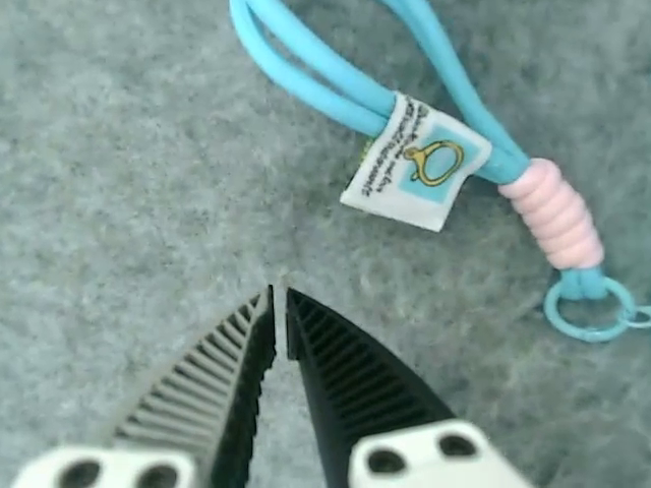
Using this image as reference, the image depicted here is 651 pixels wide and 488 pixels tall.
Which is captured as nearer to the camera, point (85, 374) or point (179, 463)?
point (179, 463)

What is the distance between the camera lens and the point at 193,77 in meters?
0.120

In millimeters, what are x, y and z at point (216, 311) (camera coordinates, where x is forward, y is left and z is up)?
(136, 31, -19)

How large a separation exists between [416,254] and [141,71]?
88 mm

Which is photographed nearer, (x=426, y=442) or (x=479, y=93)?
(x=426, y=442)

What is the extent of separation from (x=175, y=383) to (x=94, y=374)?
0.220ft

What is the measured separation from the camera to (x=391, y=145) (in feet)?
0.369

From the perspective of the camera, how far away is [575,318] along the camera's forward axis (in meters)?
0.135

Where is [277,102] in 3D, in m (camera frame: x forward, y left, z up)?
(0.121, 0.012, 0.038)

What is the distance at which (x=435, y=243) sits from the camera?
13.0 centimetres

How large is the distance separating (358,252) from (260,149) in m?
0.039

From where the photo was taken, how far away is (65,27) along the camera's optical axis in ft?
0.383

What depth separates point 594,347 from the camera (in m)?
0.138

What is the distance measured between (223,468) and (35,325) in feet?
0.307

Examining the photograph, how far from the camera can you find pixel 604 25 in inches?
4.56

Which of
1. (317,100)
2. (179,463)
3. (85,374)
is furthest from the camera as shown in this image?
(85,374)

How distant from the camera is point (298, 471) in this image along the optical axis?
0.496 feet

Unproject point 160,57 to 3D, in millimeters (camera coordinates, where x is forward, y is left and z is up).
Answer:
(118, 41, 48)

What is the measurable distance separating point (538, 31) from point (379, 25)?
0.040 meters

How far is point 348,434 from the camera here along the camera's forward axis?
0.268 ft

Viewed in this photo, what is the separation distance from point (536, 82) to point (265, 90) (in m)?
0.070

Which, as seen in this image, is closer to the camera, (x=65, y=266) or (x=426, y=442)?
(x=426, y=442)

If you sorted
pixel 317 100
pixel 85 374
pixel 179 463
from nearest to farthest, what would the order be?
pixel 179 463, pixel 317 100, pixel 85 374
